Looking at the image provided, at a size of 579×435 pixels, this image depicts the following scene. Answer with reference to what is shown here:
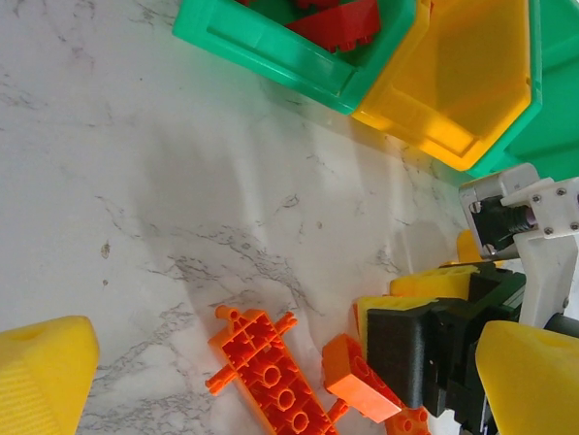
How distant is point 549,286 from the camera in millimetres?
172

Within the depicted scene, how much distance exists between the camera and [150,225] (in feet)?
0.67

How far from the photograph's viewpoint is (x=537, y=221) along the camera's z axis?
157mm

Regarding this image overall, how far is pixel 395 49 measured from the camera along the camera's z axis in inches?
9.00

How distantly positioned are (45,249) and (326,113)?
19.9 centimetres

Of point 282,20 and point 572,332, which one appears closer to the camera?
point 572,332

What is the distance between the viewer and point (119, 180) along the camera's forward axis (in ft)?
0.65

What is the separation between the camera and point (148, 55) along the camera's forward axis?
0.22m

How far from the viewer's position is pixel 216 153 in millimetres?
230

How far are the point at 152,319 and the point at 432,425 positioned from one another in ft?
0.75

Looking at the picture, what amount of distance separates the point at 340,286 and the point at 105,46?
20.6 cm

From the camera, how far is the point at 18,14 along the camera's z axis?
18.5 centimetres

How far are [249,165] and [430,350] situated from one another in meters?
0.15

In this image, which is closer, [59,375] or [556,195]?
[59,375]

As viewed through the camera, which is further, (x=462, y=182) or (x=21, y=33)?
(x=462, y=182)

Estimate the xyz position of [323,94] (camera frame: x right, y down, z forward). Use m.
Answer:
(0.021, -0.077, 0.237)

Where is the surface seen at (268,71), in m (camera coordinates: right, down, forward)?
(-0.013, -0.085, 0.222)

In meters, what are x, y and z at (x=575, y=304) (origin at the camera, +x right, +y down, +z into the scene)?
(0.326, 0.099, 0.433)

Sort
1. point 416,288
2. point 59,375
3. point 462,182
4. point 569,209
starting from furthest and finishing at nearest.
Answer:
1. point 462,182
2. point 416,288
3. point 569,209
4. point 59,375

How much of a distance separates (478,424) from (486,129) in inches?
8.39

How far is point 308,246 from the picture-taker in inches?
10.04

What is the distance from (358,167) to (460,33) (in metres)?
0.17

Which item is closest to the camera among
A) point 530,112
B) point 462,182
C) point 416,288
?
point 416,288
